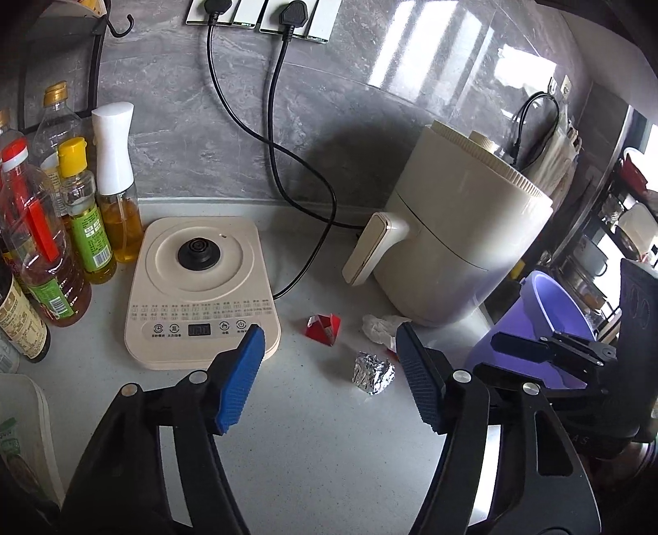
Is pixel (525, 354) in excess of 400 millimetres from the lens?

no

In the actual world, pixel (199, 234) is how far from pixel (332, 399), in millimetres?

268 millimetres

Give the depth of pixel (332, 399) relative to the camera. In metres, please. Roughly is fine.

0.24 metres

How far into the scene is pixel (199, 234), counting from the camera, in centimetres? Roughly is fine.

31 centimetres

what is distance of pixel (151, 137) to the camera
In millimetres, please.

241 millimetres

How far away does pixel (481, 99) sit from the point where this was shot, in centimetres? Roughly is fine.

34 centimetres

